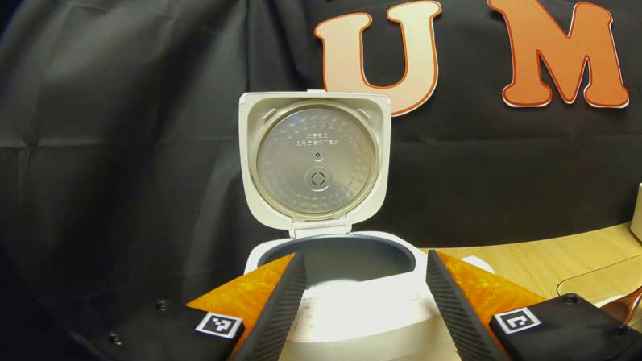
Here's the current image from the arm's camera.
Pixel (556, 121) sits 13.7 inches from the camera.
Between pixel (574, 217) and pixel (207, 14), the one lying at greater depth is pixel (207, 14).
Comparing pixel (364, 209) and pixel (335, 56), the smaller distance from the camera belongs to pixel (364, 209).
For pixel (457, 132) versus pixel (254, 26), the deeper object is pixel (254, 26).
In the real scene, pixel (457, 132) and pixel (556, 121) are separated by 9.1 inches, point to point.
